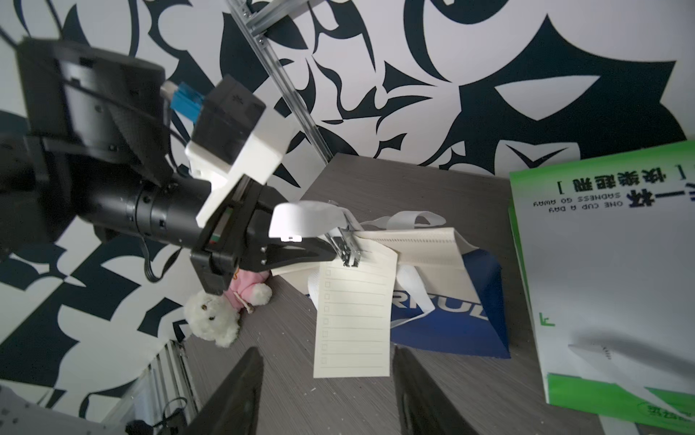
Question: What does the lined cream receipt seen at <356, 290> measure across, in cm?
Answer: I'd put it at 6.6 cm.

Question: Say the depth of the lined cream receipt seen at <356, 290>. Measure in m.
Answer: That's 0.221 m.

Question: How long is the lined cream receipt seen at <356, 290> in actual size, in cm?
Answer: It's about 11.7 cm long.

